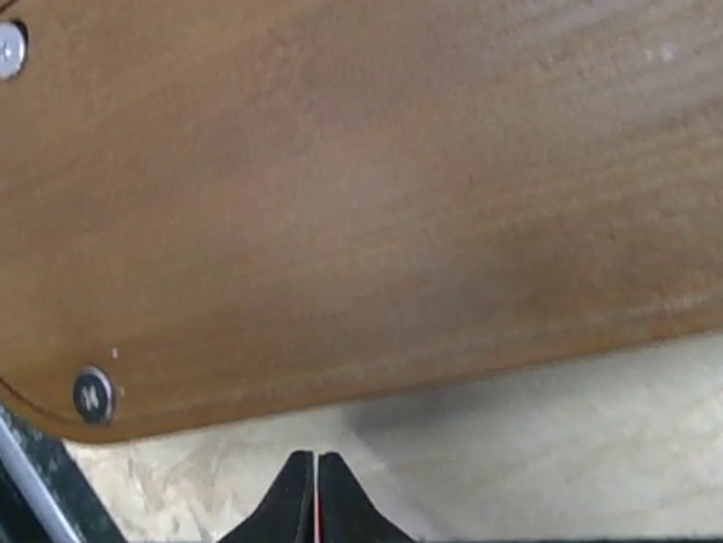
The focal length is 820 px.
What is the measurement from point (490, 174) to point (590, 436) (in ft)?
0.176

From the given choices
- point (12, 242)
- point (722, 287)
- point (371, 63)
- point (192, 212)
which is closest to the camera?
point (722, 287)

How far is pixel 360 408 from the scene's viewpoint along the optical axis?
16.8 cm

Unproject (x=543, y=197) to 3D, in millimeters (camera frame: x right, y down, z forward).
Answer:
(26, -11, 119)

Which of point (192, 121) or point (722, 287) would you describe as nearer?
point (722, 287)

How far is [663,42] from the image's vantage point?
0.110m

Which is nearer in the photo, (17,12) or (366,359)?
(366,359)

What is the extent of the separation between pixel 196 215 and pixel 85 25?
0.047 m

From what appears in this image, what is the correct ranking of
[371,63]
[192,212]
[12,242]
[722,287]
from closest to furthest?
[722,287]
[371,63]
[192,212]
[12,242]

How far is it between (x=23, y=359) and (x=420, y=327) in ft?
0.318

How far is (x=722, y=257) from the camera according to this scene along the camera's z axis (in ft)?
0.355

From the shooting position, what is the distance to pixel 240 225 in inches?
5.75

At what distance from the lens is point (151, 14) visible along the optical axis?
0.152 m

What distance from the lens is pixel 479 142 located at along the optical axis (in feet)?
0.403

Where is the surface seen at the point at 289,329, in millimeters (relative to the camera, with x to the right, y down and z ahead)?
(-13, 10, 143)

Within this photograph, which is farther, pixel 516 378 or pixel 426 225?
pixel 516 378

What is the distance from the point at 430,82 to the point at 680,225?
0.139ft

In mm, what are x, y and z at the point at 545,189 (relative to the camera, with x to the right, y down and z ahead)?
(26, -12, 119)

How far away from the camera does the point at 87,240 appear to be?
16.5 centimetres

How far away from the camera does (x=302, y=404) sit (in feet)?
0.468

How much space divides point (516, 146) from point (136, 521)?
14.0cm

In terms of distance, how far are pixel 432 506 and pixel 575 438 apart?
3.3 cm

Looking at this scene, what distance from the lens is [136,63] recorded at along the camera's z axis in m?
0.155
